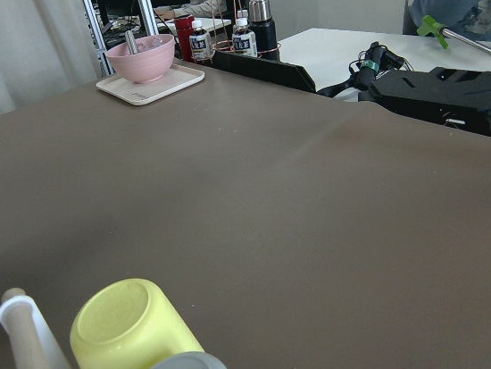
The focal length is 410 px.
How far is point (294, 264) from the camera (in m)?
0.456
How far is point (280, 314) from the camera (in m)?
0.403
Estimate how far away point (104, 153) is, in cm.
82.0
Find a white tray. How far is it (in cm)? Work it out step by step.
Location: (138, 94)
Edges: (108, 92), (203, 77)
Size in the image = sqrt((203 - 108)**2 + (92 - 77)**2) = 96 px
Physical size ~ 26.4 cm
Distance = focal length * physical size / size in the image = 410 * 26.4 / 96 = 112.8 cm
